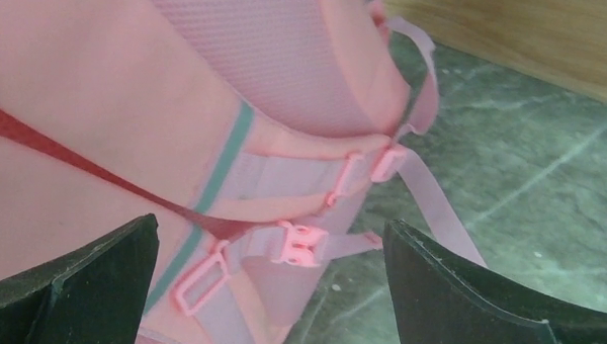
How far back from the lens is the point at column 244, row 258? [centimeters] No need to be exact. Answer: ~28 cm
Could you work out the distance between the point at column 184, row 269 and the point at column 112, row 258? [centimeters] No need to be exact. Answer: ~12 cm
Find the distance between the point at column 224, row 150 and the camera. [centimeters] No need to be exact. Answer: ~21 cm
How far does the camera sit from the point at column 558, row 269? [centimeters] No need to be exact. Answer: ~36 cm
